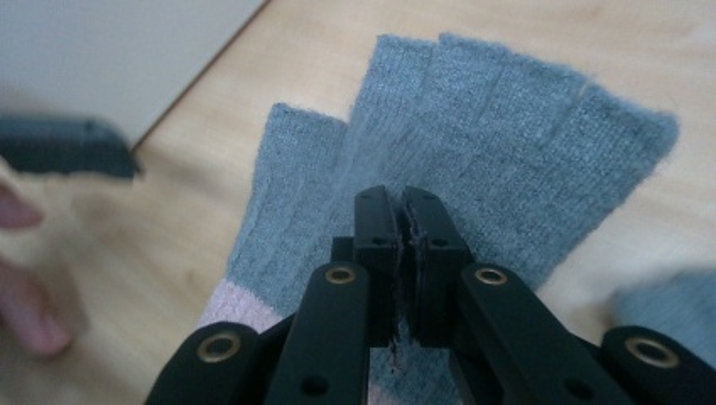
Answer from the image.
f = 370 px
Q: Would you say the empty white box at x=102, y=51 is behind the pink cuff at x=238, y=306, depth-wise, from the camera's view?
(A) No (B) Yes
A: (B) Yes
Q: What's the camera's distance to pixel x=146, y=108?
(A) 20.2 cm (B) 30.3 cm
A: (A) 20.2 cm
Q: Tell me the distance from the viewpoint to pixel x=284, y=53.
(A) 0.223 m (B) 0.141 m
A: (A) 0.223 m
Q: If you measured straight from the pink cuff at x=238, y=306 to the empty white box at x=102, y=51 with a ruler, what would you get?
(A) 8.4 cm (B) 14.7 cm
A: (B) 14.7 cm
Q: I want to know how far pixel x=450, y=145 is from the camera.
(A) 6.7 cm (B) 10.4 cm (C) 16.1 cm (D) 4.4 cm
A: (B) 10.4 cm
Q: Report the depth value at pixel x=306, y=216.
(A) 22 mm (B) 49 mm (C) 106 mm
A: (C) 106 mm
